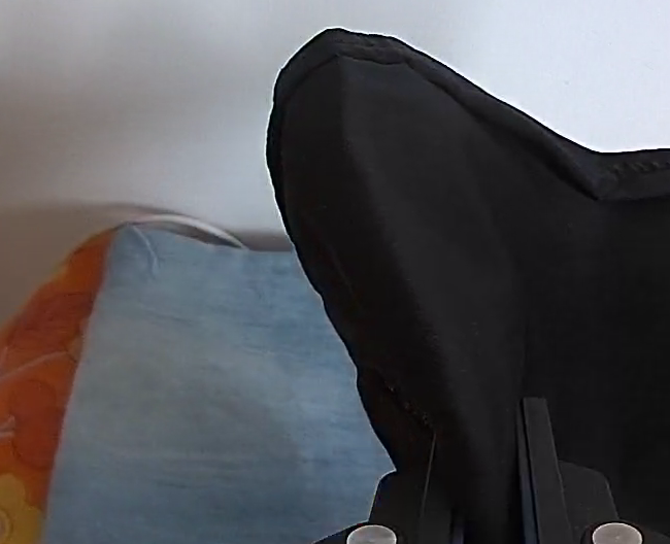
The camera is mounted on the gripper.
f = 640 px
<question>From where this photo was taken, how far away is the black pants seen at (x=557, y=268)? Measure in cm. Leave out the unit.</question>
<answer>15.0</answer>
<question>What's the camera's distance to the point at (x=162, y=436)? Measure in cm. Leave out the unit.</question>
<answer>29.8</answer>
<question>Say the depth of the point at (x=281, y=0). Measure in cm. Leave out the unit.</question>
<answer>34.8</answer>
<question>Judging from the image, how far is the black pants seen at (x=557, y=268) from the point at (x=162, y=436)? Measure in cm. Leave out the unit.</question>
<answer>22.0</answer>
<question>Less than 20 cm between the lens and the point at (x=315, y=467)? Yes or no?</question>
<answer>No</answer>
<question>Which object, the point at (x=31, y=211) or the point at (x=636, y=79), has more distance to the camera?</question>
<answer>point at (x=31, y=211)</answer>
<question>please estimate depth for the point at (x=277, y=416)
Measure in cm. Leave out the unit.</question>
<answer>31.5</answer>
<question>Depth to the point at (x=448, y=26), please. Measure in cm. Leave out the unit.</question>
<answer>33.4</answer>
